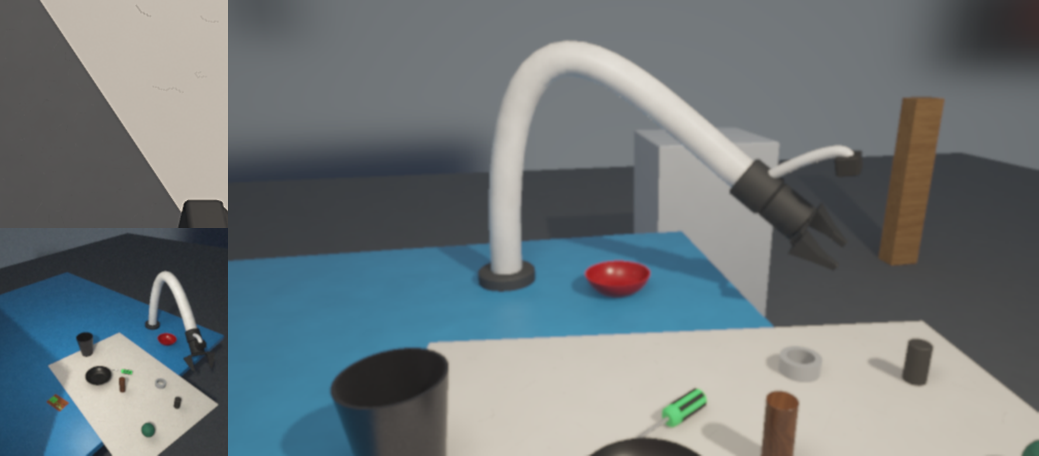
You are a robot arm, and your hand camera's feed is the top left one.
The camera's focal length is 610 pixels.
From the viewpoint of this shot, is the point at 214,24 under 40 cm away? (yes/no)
yes
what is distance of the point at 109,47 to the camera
about 21.2 cm
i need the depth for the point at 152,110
about 20.7 cm
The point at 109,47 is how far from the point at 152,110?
about 2.7 cm
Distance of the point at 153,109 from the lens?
about 20.7 cm
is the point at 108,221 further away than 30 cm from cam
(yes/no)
yes
